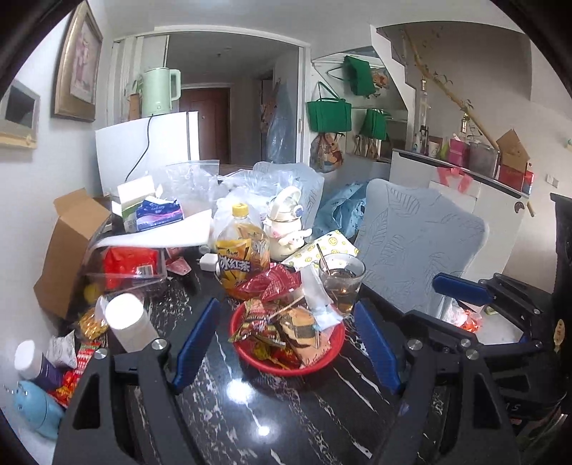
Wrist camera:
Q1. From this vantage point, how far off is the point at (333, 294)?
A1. ~14.7 in

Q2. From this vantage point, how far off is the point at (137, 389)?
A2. ~9.2 in

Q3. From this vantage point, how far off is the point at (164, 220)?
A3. ~21.4 in

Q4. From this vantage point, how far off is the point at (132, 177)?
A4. ~30.5 in

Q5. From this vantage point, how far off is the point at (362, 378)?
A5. ~11.3 in

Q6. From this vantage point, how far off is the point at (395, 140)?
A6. ~95.9 in

